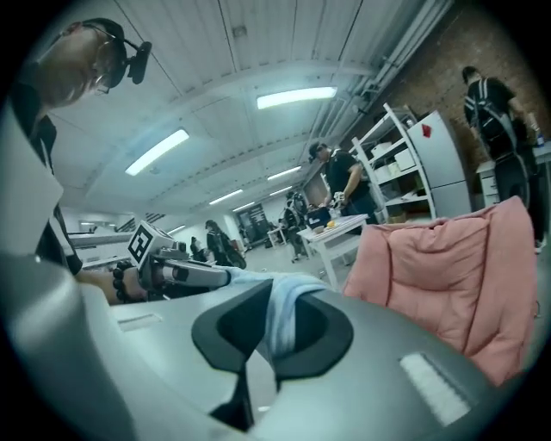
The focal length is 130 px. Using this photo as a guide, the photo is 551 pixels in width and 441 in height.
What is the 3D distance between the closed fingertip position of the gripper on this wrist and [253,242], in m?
5.208

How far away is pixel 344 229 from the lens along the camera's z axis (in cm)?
113.0

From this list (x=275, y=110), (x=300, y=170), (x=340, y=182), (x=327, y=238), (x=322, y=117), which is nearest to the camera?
(x=327, y=238)

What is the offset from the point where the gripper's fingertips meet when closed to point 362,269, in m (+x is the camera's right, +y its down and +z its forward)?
(0.366, 0.174, 0.364)

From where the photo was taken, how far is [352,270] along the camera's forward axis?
1.651ft

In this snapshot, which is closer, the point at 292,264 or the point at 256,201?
the point at 292,264

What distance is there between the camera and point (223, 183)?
4011 mm

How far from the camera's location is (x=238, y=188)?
4.531 m

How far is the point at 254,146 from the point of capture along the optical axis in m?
2.991

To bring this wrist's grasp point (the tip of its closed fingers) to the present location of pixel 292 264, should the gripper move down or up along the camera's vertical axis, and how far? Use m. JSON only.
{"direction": "down", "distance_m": 1.064}

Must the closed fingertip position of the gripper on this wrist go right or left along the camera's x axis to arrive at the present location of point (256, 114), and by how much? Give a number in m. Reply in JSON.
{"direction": "left", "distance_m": 0.364}

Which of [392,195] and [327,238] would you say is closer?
[327,238]

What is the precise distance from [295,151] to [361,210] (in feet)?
10.564

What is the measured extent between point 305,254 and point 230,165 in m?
2.842

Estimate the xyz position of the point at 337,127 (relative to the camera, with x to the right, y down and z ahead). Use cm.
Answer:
(152.1, -220.8, 271.2)

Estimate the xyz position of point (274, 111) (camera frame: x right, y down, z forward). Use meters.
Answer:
(-0.050, -1.934, 2.047)

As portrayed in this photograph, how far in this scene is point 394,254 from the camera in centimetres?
41.5

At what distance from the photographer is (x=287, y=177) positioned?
15.912ft

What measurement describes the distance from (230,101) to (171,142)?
101.3cm

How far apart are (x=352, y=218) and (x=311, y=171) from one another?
161.30 inches

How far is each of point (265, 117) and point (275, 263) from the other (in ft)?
10.980

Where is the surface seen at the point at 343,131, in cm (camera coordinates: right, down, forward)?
(182.5, -229.3, 295.9)

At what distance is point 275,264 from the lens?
3.243 meters

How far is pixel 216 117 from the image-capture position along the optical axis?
5.471 feet

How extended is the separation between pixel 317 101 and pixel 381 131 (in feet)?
4.480

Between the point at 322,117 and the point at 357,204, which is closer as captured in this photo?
the point at 357,204

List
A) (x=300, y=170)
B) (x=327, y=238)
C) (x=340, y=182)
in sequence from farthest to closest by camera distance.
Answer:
1. (x=300, y=170)
2. (x=340, y=182)
3. (x=327, y=238)
